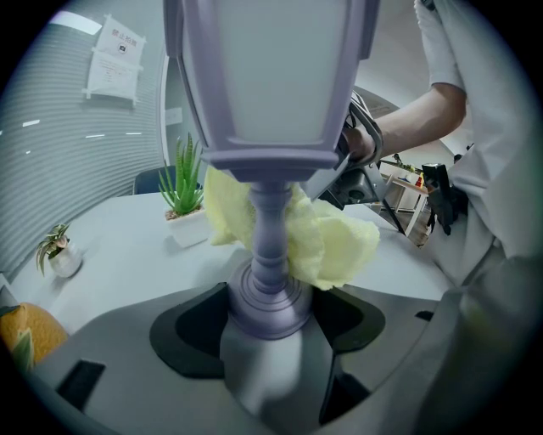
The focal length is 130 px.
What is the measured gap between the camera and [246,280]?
0.292 ft

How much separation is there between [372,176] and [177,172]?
0.216 m

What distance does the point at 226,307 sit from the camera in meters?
0.087

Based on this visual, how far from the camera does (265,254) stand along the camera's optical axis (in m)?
0.062

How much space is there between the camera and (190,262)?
0.430 ft

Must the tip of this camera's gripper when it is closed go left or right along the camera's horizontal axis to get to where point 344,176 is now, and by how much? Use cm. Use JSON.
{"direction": "right", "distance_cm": 7.5}

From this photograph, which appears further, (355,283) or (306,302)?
(355,283)

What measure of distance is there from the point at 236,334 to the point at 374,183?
0.624ft

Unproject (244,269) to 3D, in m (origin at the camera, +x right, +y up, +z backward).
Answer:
(-0.022, -0.042, -0.099)

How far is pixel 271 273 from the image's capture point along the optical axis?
0.070 metres

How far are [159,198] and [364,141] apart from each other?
0.489 meters

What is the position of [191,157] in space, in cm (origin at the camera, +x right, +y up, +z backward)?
(-9.5, 7.2, -12.7)

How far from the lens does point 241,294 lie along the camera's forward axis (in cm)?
8.2

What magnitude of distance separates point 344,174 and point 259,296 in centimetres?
14.8

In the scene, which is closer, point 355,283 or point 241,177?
point 241,177

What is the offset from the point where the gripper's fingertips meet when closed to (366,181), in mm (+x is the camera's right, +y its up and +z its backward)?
(92, 93, -4)

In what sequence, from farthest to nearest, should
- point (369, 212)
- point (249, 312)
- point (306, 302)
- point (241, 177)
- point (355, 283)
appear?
1. point (369, 212)
2. point (355, 283)
3. point (306, 302)
4. point (249, 312)
5. point (241, 177)

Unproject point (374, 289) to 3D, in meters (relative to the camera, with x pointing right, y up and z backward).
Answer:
(0.113, -0.078, -0.108)

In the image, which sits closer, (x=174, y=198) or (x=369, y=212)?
(x=174, y=198)

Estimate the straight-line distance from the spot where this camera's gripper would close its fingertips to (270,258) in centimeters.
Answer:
5.8

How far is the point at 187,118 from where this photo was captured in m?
1.260

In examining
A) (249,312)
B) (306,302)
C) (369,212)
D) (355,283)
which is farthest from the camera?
(369,212)

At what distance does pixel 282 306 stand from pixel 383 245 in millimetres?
204

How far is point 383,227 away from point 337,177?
0.241 m

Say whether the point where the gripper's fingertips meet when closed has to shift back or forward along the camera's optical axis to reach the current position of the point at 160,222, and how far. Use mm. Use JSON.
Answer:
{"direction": "forward", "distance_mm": 93}

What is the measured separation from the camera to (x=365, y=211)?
28.3 cm

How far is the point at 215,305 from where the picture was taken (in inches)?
2.51
